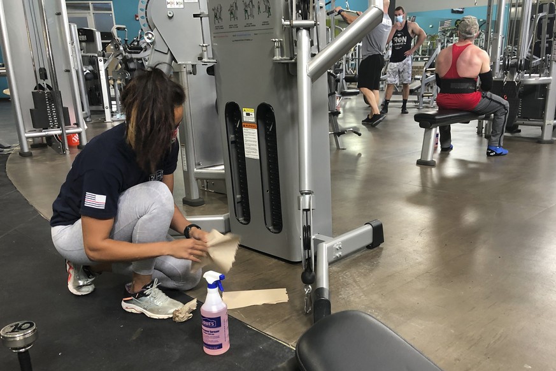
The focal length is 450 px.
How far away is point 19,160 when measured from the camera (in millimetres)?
4836

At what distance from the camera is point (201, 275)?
1.99 m

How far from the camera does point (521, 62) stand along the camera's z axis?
4.64 meters

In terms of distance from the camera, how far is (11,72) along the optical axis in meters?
4.92

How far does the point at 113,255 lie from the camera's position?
146 cm

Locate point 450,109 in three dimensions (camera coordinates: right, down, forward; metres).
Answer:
(1.58, -0.69, 4.12)

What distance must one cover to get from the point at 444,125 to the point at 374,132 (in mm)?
1585

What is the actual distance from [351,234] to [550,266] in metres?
0.88

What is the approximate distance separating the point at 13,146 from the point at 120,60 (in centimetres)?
234

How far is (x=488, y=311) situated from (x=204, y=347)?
1037 mm

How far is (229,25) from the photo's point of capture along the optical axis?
2.04 metres

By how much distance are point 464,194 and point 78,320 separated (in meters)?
2.50

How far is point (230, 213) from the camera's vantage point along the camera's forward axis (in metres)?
2.35

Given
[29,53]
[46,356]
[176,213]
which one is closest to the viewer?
[46,356]

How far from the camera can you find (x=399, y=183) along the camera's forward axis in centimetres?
344

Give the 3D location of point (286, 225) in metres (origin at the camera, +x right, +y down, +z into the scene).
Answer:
(0.04, 0.19, 2.07)

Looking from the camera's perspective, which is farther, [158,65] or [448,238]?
[158,65]

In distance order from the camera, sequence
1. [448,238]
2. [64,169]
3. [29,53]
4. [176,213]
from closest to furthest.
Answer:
[176,213]
[448,238]
[64,169]
[29,53]

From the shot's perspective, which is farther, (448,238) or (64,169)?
(64,169)

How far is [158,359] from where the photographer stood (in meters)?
1.43

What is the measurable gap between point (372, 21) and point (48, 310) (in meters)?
1.66

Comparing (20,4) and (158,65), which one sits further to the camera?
(20,4)

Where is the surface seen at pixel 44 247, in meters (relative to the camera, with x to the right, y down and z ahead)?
(-1.24, 0.33, 2.39)
